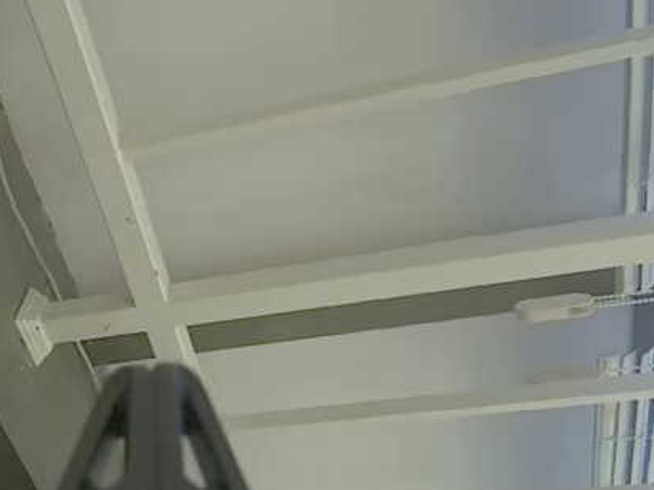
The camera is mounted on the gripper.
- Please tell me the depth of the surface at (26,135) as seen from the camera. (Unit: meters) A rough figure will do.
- Roughly 0.99 meters.
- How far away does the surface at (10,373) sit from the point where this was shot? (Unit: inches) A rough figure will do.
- Somewhere near 32 inches.
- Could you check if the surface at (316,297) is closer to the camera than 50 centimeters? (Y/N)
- N
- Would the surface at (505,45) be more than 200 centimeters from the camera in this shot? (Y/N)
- N
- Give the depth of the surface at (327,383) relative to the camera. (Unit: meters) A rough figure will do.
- 1.20 meters or so.
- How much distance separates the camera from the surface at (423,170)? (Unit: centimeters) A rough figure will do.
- It's about 108 centimeters away.
